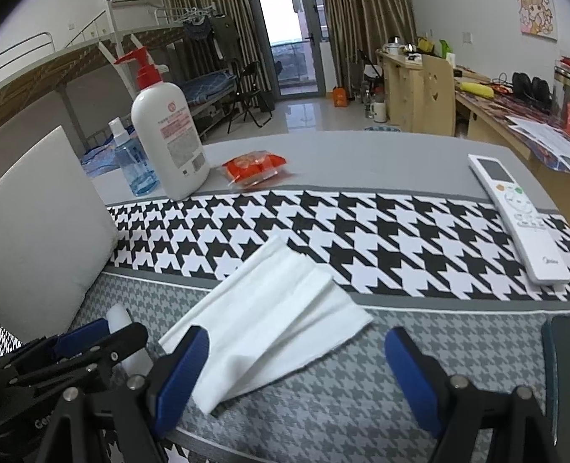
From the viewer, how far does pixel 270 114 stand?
3.113 metres

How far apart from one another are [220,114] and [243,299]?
3416 millimetres

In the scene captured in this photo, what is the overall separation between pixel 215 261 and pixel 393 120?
2504mm

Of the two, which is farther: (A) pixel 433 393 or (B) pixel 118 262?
(B) pixel 118 262

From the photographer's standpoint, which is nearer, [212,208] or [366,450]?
[366,450]

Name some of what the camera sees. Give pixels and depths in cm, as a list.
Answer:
- lotion bottle (168, 142): 25.8 cm

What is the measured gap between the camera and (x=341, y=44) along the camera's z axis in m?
2.632

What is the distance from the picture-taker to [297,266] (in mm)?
176

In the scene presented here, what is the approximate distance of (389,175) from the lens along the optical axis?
10.18 inches

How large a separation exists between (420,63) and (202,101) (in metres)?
2.355

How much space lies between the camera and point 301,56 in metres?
3.087

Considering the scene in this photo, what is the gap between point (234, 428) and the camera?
0.360 feet

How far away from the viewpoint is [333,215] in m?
0.226

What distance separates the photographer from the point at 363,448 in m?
0.090

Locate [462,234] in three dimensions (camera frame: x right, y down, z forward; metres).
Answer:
(0.150, -0.001, 0.180)

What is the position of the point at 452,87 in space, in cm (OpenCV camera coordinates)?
(50.9, -47.3, 58.7)

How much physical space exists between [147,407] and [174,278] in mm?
157

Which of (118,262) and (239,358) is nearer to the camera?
(239,358)
